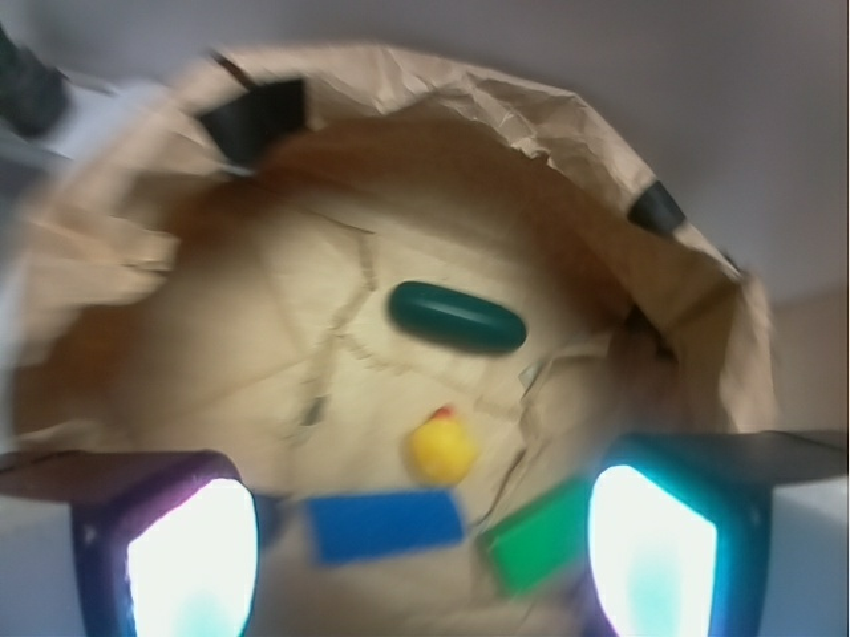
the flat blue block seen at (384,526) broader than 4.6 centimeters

Nope.

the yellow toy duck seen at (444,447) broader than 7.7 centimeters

Nope.

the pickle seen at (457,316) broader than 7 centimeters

Nope.

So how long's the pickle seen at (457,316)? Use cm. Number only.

7.4

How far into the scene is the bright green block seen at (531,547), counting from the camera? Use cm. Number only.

20.5

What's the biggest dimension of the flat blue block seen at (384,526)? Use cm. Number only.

6.9

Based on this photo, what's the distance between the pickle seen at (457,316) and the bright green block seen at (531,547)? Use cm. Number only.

11.7

